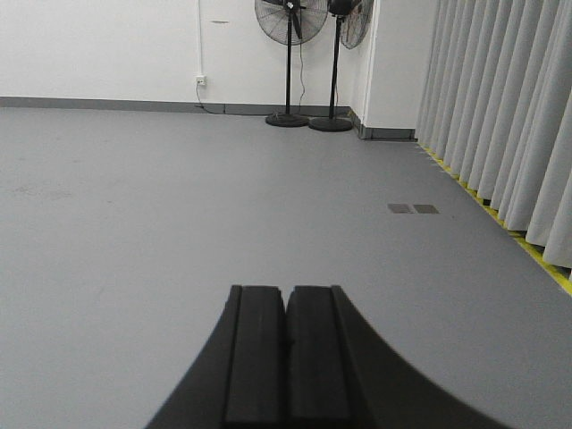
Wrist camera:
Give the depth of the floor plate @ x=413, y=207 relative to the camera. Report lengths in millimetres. 2356mm.
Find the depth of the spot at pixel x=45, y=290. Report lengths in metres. 1.612m.
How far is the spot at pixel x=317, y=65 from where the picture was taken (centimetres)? 385.9cm.
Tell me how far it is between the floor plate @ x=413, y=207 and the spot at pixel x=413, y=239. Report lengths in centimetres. 34.8cm.
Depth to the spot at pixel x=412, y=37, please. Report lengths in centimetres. 312.3cm.
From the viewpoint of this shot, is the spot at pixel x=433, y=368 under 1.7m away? Yes.
